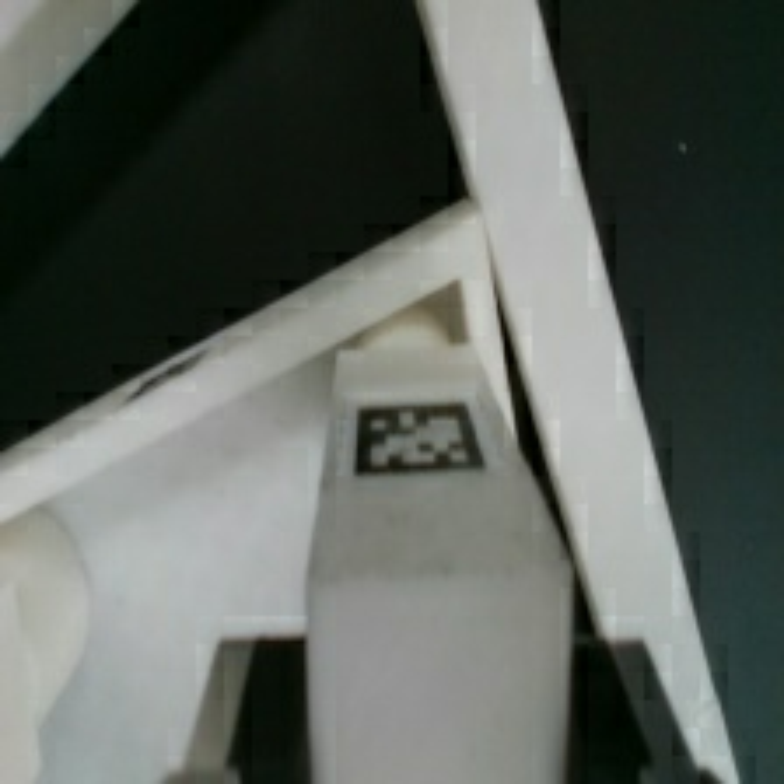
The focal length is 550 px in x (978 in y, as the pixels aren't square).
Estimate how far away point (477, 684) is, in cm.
6.3
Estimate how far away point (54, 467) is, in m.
0.146
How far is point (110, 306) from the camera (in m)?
0.151
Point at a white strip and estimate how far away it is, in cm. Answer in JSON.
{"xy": [495, 68], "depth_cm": 11.2}
